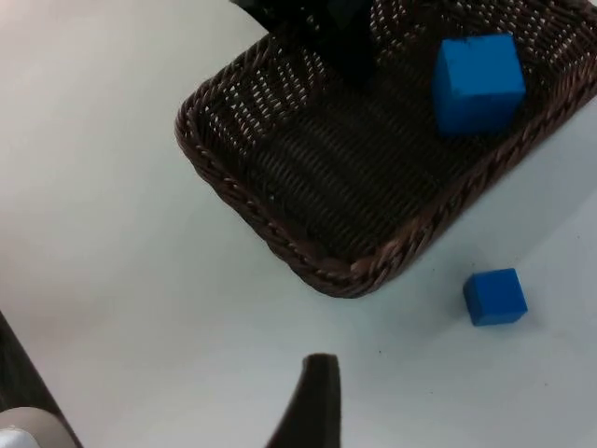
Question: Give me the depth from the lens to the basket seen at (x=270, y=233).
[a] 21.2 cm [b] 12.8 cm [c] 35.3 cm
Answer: c

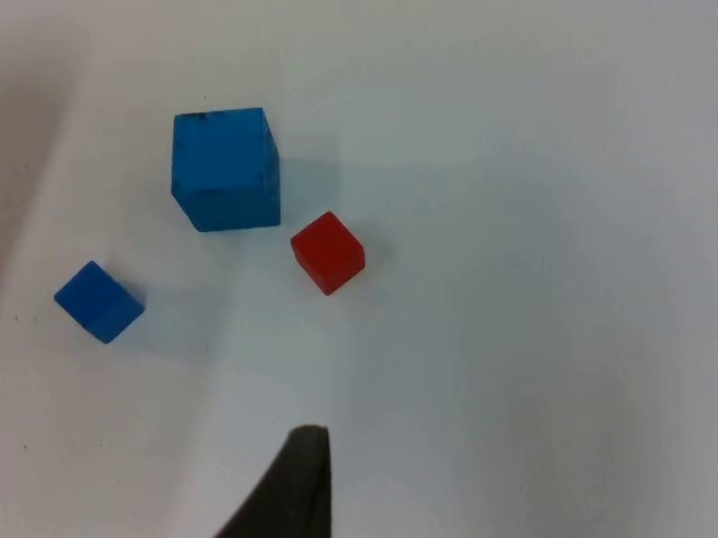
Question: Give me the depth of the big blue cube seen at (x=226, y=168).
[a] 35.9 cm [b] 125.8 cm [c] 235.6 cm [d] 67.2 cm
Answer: a

